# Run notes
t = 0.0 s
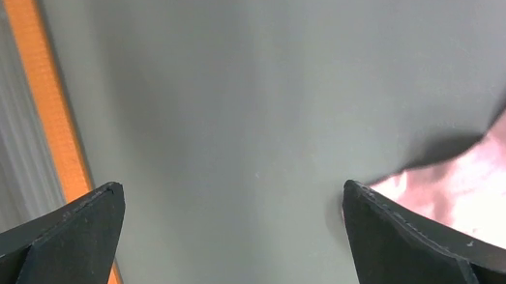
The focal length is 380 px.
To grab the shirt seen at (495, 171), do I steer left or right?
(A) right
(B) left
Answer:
A
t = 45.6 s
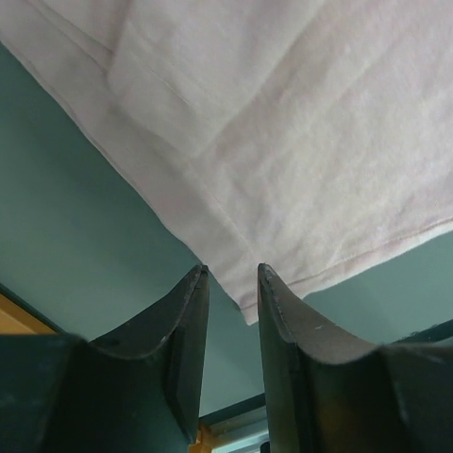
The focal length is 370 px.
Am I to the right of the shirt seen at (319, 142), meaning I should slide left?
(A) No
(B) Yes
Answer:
A
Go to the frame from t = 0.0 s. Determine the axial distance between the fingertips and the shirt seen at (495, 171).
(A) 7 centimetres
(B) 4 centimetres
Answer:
A
